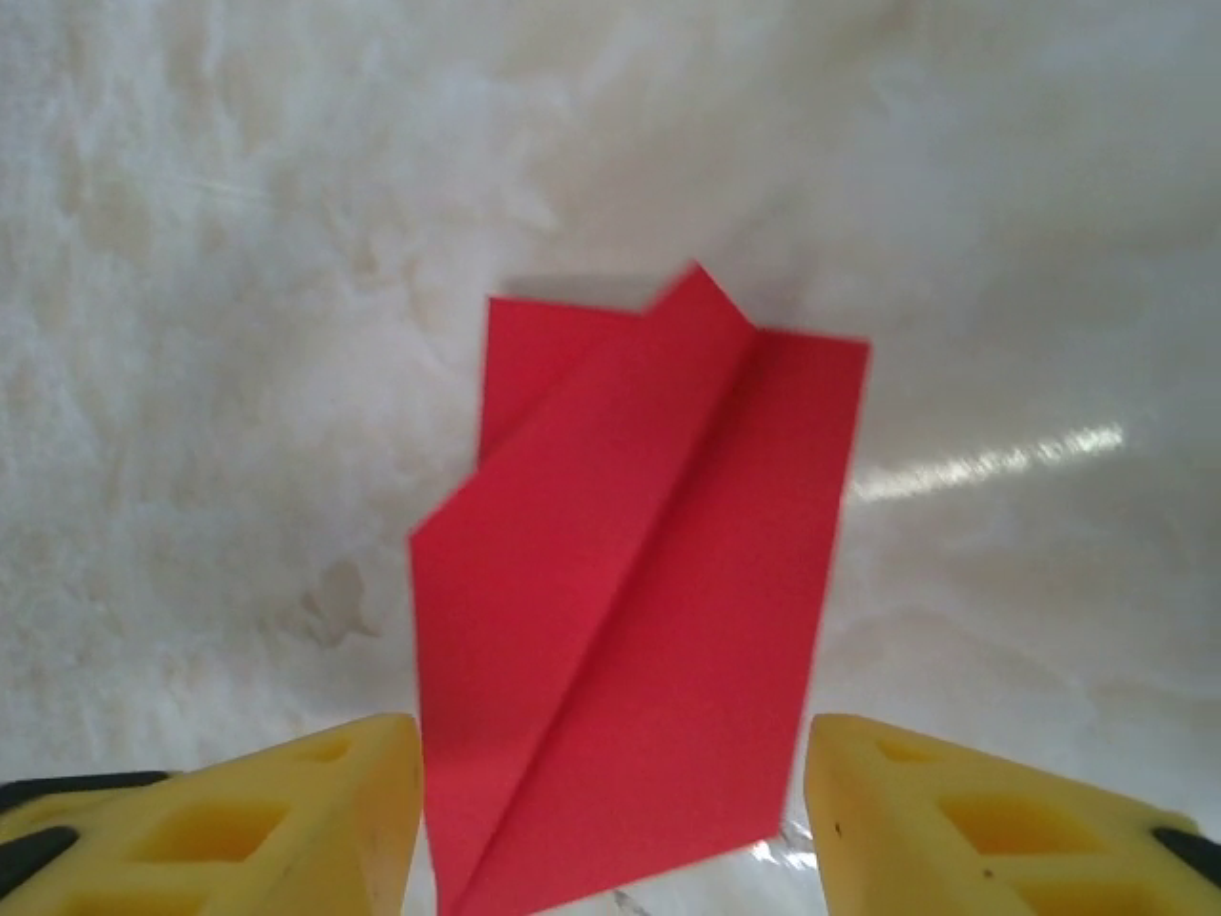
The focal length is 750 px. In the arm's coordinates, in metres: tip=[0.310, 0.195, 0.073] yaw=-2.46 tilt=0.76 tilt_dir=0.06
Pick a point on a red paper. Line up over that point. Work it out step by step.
Red paper: pixel (620, 582)
Where the gripper would land: (818, 640)
Error right in the image: about -0.043 m
Error up in the image: about 0.007 m
Image right, in the arm's axes = (cos(yaw), sin(yaw)) = (cos(-2.46), sin(-2.46)) = (-0.777, -0.630)
Image up, in the arm's axes = (-sin(yaw), cos(yaw)) = (0.630, -0.777)
Move = error right * image right + error up * image up = -0.043 * (-0.777, -0.630) + 0.007 * (0.630, -0.777) = (0.038, 0.022) m
Goal = tip + move = (0.310, 0.195) + (0.038, 0.022) = (0.348, 0.217) m
Distance to move = sqrt(0.038^2 + 0.022^2) = 0.044 m
Lined up before the move (within 0.02 m)? 0.044 >= 0.02, so no
